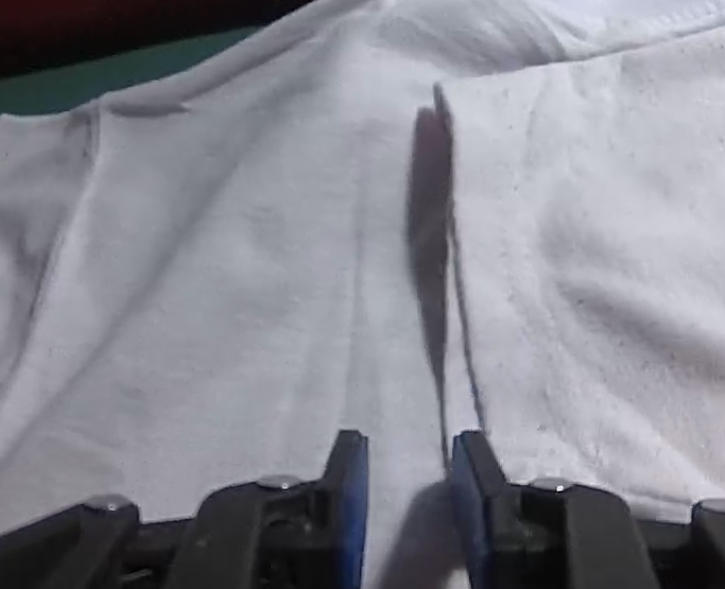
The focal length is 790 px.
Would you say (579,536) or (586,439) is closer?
(579,536)

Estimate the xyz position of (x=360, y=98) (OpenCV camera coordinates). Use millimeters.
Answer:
(-1, -58, 231)

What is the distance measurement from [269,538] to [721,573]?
0.057m

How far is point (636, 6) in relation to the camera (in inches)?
11.13

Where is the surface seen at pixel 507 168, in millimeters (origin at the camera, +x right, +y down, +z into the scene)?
(41, -35, 219)

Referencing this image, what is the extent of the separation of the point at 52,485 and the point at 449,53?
6.92 inches

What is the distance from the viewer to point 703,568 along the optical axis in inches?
3.54

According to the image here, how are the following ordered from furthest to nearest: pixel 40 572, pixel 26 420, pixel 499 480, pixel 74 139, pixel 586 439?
pixel 74 139 → pixel 26 420 → pixel 586 439 → pixel 499 480 → pixel 40 572

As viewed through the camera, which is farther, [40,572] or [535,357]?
[535,357]

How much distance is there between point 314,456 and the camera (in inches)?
7.30

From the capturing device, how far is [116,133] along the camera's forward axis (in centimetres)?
26.2

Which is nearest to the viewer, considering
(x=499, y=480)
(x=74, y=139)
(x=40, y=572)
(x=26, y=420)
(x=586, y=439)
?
(x=40, y=572)

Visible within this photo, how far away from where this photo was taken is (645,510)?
16.0 cm

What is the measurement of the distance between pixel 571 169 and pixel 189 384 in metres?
0.121

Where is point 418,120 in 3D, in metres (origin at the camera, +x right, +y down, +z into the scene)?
(0.017, -0.052, 0.232)

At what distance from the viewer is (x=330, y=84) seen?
0.232 meters

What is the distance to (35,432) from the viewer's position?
0.640 feet

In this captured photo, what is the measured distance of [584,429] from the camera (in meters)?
0.177

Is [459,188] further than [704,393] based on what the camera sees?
Yes

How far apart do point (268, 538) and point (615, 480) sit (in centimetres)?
9.5

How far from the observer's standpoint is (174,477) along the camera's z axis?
18.5 cm

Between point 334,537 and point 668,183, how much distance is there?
0.156 m
